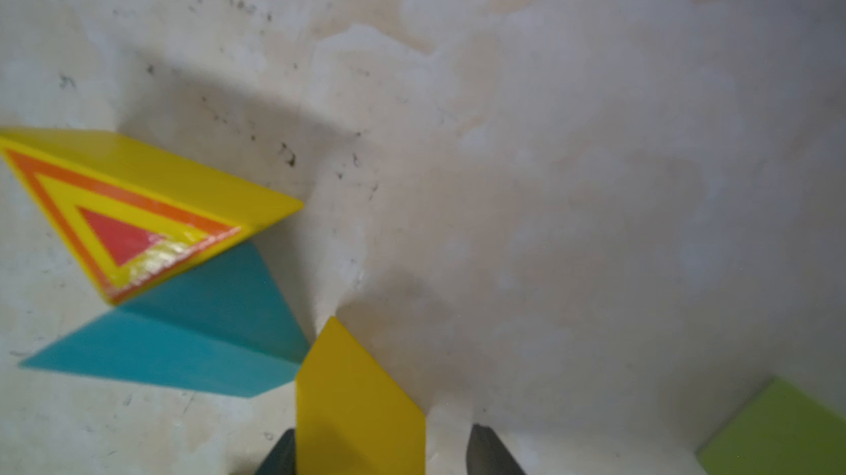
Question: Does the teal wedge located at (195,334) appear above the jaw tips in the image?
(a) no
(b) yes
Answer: (b) yes

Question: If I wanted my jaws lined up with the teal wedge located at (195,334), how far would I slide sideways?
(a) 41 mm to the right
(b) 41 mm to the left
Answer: (b) 41 mm to the left

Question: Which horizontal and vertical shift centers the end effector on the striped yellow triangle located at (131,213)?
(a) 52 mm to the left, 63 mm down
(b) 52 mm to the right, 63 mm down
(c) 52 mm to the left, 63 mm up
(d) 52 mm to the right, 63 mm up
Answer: (c) 52 mm to the left, 63 mm up

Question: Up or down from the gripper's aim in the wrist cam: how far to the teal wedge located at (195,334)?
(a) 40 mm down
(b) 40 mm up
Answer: (b) 40 mm up

